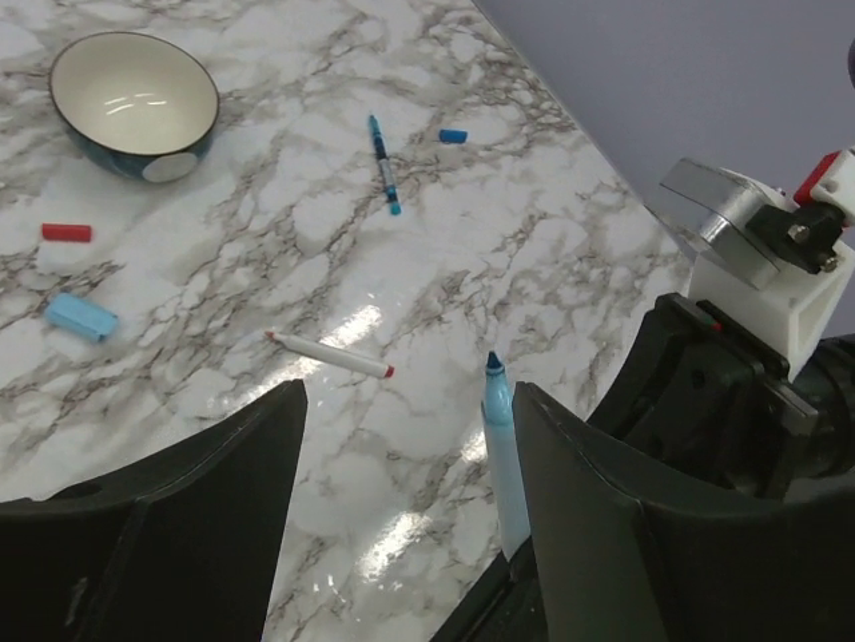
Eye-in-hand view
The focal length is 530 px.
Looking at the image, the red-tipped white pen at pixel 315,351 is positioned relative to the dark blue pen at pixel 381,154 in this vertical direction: down.
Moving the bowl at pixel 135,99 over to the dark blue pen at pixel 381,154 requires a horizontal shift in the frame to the right.
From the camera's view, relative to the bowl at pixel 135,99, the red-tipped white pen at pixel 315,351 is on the right.
